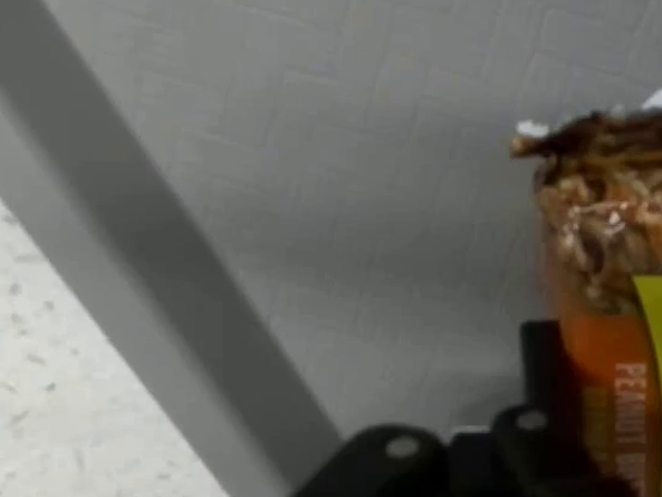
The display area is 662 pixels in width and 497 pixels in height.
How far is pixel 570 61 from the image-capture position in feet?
0.499

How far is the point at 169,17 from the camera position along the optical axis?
0.534 feet

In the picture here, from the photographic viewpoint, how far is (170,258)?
17.2 cm

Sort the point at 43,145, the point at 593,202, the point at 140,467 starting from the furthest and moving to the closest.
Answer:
the point at 140,467 > the point at 43,145 > the point at 593,202

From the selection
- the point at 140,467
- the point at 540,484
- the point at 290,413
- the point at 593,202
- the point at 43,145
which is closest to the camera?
the point at 540,484

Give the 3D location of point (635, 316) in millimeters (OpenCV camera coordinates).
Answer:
(49, 11, 134)

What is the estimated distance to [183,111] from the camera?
0.553 ft

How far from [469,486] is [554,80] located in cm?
7.5

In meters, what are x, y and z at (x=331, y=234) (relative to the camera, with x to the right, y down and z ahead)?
(0.000, -0.003, 0.172)

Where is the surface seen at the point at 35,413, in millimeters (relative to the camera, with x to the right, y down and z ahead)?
(-62, 36, 201)

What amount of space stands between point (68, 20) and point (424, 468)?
0.103 meters

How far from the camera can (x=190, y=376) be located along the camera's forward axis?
0.559ft

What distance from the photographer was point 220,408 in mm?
172

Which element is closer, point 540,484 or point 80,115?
point 540,484

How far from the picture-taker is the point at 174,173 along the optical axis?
0.568 ft

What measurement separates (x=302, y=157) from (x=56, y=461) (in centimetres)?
9.2

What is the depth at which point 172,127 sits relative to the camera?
0.170 m

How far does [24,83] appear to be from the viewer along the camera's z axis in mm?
161

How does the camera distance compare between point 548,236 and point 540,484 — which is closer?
point 540,484

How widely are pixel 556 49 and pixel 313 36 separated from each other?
4.3 centimetres

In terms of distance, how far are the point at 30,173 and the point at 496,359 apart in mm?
91

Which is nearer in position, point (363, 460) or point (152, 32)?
point (363, 460)

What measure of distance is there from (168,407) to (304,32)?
0.074m
